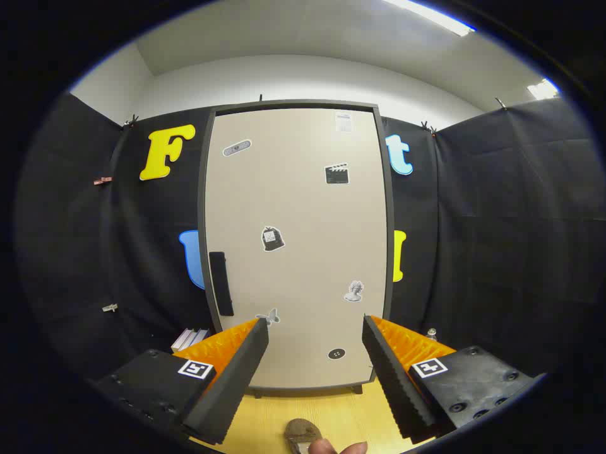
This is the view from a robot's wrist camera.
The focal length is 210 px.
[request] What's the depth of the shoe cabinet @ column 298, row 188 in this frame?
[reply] 37.1cm
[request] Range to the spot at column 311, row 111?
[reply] 36.6cm
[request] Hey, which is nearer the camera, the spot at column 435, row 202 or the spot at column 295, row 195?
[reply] the spot at column 295, row 195
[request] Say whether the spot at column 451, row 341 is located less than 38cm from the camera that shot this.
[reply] no
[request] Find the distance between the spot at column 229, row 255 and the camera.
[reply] 36.5cm
